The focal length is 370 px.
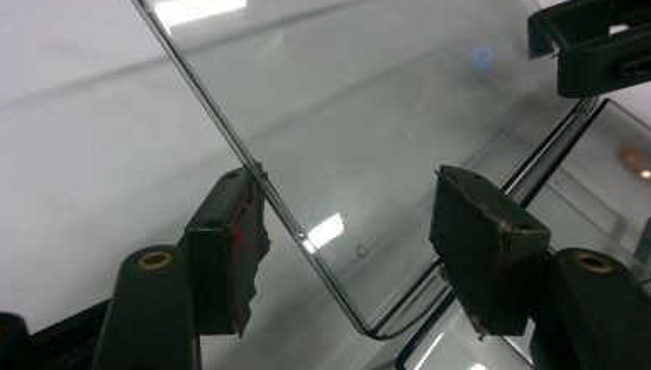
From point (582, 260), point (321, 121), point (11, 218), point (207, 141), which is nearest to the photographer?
point (582, 260)

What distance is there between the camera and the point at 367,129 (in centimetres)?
18.6

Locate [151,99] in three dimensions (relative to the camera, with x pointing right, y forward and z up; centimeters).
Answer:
(-7.8, 16.1, 3.8)

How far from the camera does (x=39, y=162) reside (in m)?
0.131

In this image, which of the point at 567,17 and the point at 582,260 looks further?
the point at 567,17

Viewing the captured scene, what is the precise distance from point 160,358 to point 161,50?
0.559 ft

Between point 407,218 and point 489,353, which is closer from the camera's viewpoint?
point 489,353

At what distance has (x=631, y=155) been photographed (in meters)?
0.243

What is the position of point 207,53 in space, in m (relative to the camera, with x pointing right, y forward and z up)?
(-0.060, 0.184, 0.067)

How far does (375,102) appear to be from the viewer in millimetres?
199

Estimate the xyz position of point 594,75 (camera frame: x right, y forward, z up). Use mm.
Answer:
(114, 158, 47)

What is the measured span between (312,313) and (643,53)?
6.66 inches

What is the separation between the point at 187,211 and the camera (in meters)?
0.137

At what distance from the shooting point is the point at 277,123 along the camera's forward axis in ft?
0.563

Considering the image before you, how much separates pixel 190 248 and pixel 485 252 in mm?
56

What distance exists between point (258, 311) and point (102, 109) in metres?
0.107

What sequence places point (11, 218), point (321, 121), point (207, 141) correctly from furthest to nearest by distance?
point (321, 121), point (207, 141), point (11, 218)

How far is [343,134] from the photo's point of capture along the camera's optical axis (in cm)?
17.9

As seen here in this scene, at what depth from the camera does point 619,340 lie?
5.1 centimetres

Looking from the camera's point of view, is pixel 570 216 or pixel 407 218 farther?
pixel 570 216

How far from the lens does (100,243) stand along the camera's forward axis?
0.122m

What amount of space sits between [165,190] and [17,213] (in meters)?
0.047

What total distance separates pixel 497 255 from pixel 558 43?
16.7 cm
